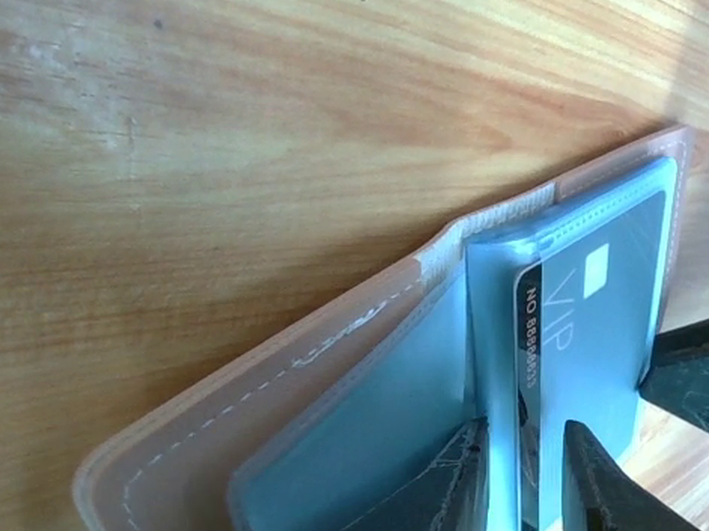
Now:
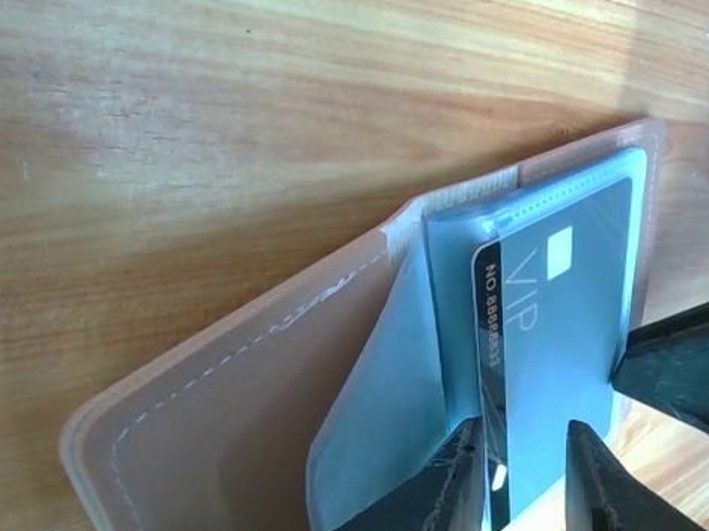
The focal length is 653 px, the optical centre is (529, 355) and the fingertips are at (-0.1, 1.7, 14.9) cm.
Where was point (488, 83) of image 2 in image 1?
[564, 78]
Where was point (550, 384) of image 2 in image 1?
[580, 399]
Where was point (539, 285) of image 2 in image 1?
[576, 303]
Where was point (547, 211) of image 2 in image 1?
[586, 229]
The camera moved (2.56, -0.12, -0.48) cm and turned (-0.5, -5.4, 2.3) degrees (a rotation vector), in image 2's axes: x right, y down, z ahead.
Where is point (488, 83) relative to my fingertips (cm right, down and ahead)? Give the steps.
In image 1: (564, 78)
Lens distortion: small
Corrected for the turn = (564, 78) rotated by (0.5, 5.4, -2.3) degrees = (615, 66)
Shift in x = 615 - 488 = 127 px
Pixels from centre = 615 - 529 = 86 px
Depth = (focal length * move right - pixels from centre * move ahead) / shift = (653 * 2.56 - 86 * (-0.48)) / 127 = (1671.68 - (-41.28)) / 127 = 1712.96 / 127 = 13.5 cm
Right of the camera = (x - centre x) * depth / focal length = (488 - 529) * 13.5 / 653 = -0.8 cm
Down from the camera = (y - centre y) * depth / focal length = (83 - 355) * 13.5 / 653 = -5.6 cm
From the fingertips = (right, down, depth) - fingertips = (-0.8, -5.6, 13.5) - (-0.1, 1.7, 14.9) = (-0.7, -7.3, -1.4) cm
Is that point where the fingertips would close? no
